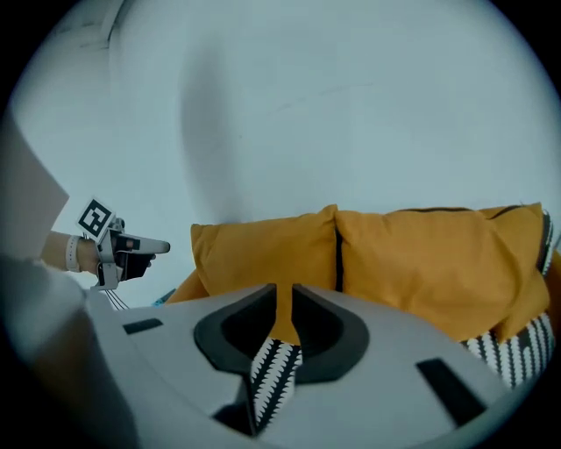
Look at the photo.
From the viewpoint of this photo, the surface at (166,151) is 45.8 centimetres away.
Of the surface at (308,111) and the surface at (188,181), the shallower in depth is the surface at (308,111).
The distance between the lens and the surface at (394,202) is 26.4 centimetres.
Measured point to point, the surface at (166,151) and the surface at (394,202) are 88.0 centimetres apart.
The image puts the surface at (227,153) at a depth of 36.6 centimetres.
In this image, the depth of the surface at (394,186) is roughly 24.6 centimetres.
